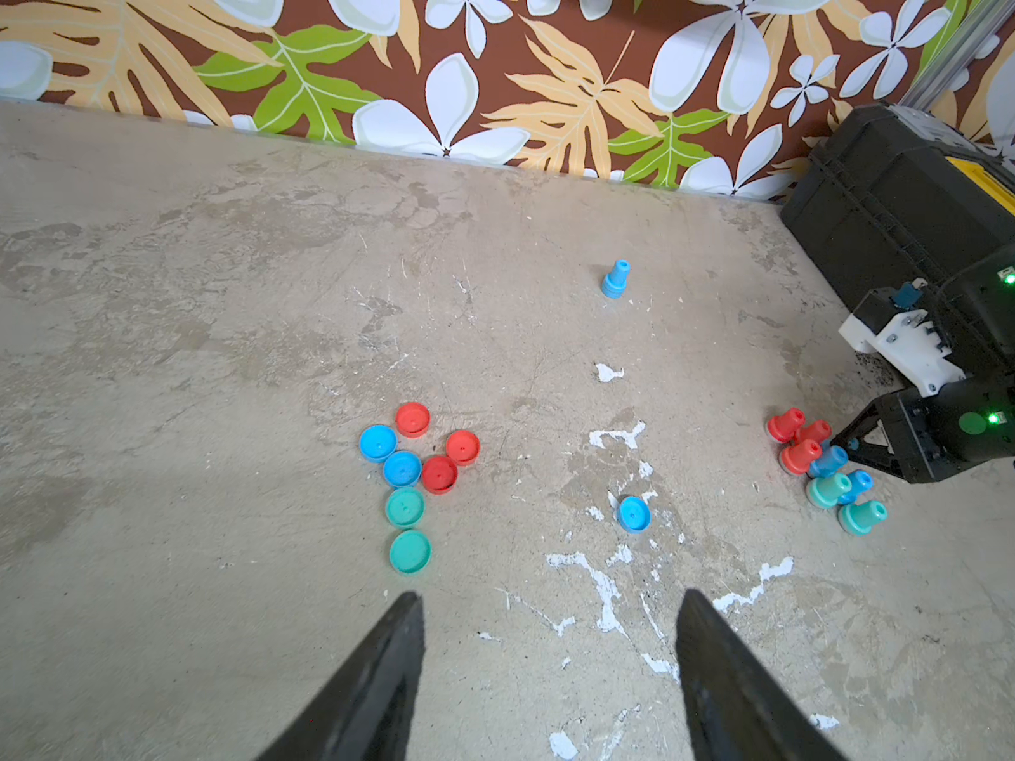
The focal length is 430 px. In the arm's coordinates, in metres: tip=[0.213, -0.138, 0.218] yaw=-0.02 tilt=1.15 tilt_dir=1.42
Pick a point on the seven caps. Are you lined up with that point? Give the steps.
Seven caps: at (413, 475)
Going straight down, the gripper lands at: (458, 688)
Offset right in the picture ≈ -0.049 m
Offset up in the picture ≈ 0.120 m
Picture right, in the arm's axes = (cos(yaw), sin(yaw)) = (cos(-0.02), sin(-0.02)) = (1.000, -0.020)
Picture up, in the arm's axes = (-sin(yaw), cos(yaw)) = (0.020, 1.000)
Move = offset right * picture right + offset up * picture up = -0.049 * (1.000, -0.020) + 0.120 * (0.020, 1.000) = (-0.047, 0.121) m
Goal = tip + move = (0.213, -0.138) + (-0.047, 0.121) = (0.166, -0.017) m
Length of the move = sqrt((-0.047)^2 + 0.121^2) = 0.130 m
Lined up (within 0.02 m)? 0.130 >= 0.02, so no
